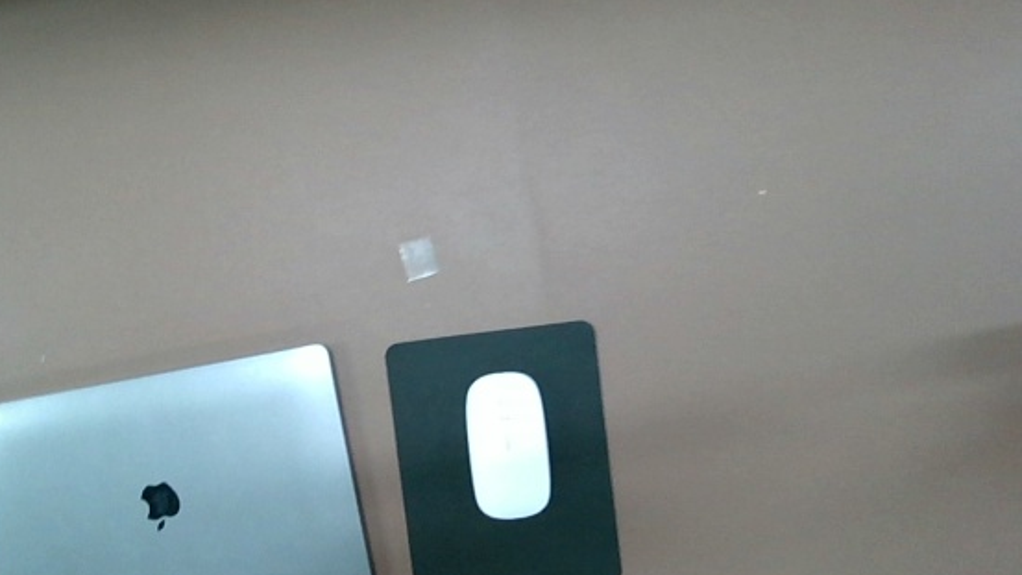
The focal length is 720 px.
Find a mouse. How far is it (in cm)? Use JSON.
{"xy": [501, 405], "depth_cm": 55.4}
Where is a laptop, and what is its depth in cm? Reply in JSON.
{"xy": [198, 485], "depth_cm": 56.2}
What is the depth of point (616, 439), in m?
0.552
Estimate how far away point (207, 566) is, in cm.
56.5
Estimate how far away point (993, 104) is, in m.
0.524
